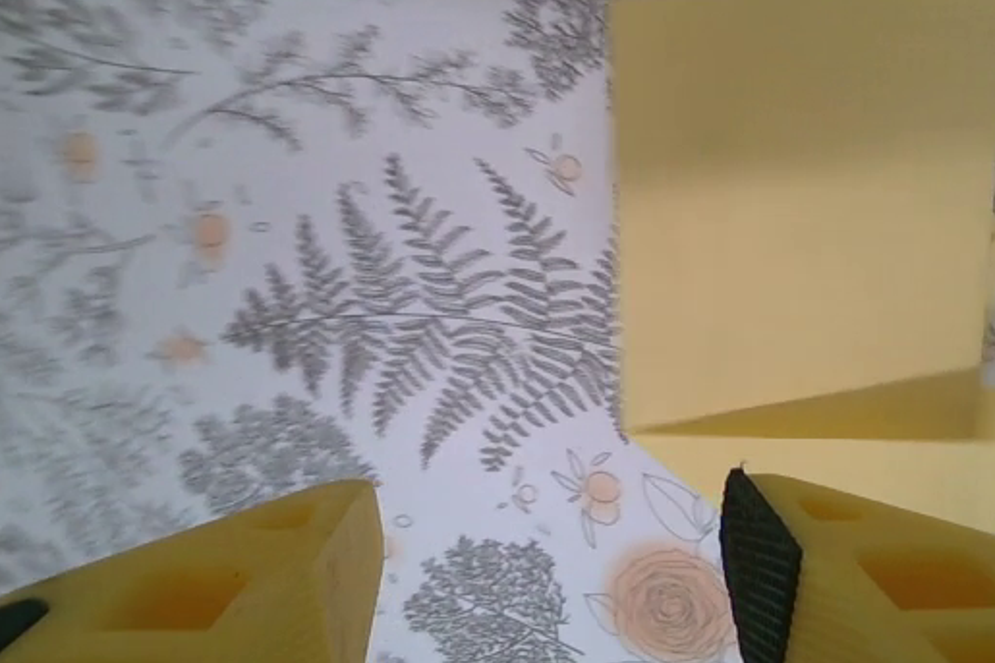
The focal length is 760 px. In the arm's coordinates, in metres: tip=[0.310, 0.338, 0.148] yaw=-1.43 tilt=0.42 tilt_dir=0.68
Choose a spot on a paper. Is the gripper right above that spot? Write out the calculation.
Paper: pixel (804, 203)
Where the gripper would land: (651, 308)
Error right in the picture ≈ 0.041 m
Error up in the picture ≈ 0.031 m
Picture right, in the arm's axes = (cos(yaw), sin(yaw)) = (cos(-1.43), sin(-1.43)) = (0.140, -0.990)
Picture up, in the arm's axes = (-sin(yaw), cos(yaw)) = (0.990, 0.140)
Move = error right * picture right + error up * picture up = 0.041 * (0.140, -0.990) + 0.031 * (0.990, 0.140) = (0.036, -0.036) m
Goal = tip + move = (0.310, 0.338) + (0.036, -0.036) = (0.346, 0.302) m
Distance to move = sqrt(0.036^2 + (-0.036)^2) = 0.051 m
Lined up (within 0.02 m)? 0.051 >= 0.02, so no
